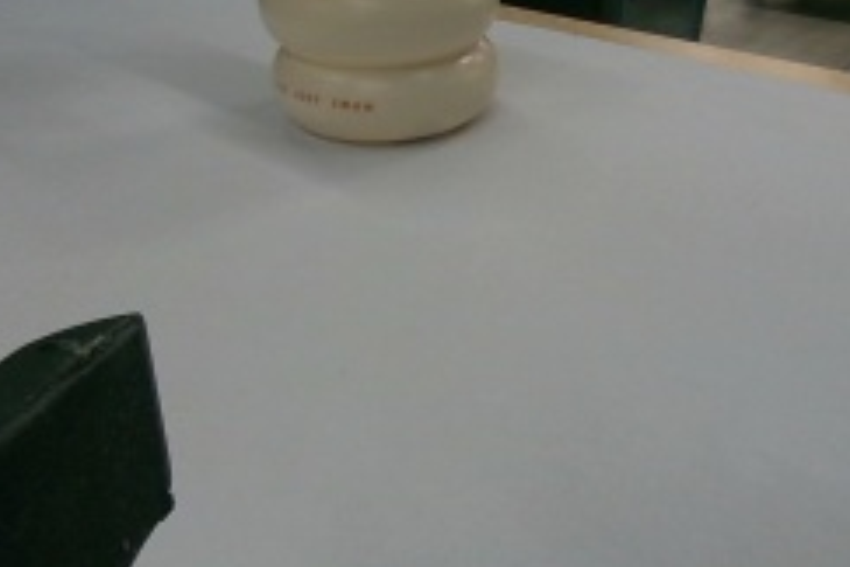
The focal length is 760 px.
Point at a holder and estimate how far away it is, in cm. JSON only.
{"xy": [383, 36], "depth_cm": 29.8}
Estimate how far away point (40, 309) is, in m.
0.233
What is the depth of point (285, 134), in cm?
33.9
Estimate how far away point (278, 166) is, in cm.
31.4
